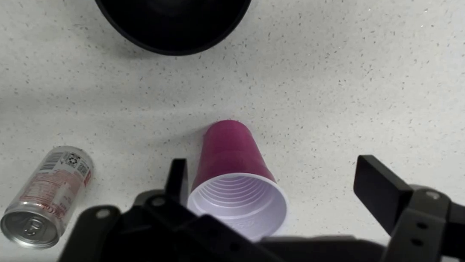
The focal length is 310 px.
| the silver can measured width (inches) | 2.1 |
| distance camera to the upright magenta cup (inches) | 11.1 |
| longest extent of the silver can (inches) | 4.4 |
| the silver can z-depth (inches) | 12.0 |
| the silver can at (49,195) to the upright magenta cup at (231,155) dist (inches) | 7.1 |
